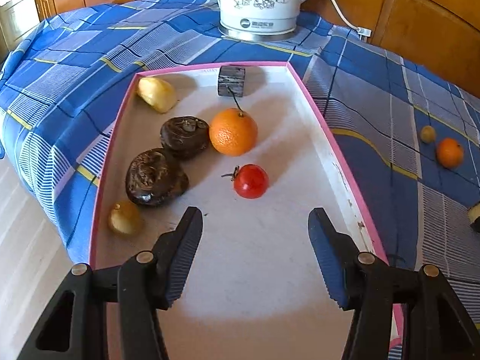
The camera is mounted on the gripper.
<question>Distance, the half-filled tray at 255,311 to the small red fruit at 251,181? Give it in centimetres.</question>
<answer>approx 9.3 cm</answer>
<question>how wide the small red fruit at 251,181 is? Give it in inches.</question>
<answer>About 1.0 in, judging by the image.</answer>
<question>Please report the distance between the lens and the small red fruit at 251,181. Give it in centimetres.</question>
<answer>Looks like 16.8 cm.</answer>
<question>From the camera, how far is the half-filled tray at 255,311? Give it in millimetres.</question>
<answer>127 mm.</answer>
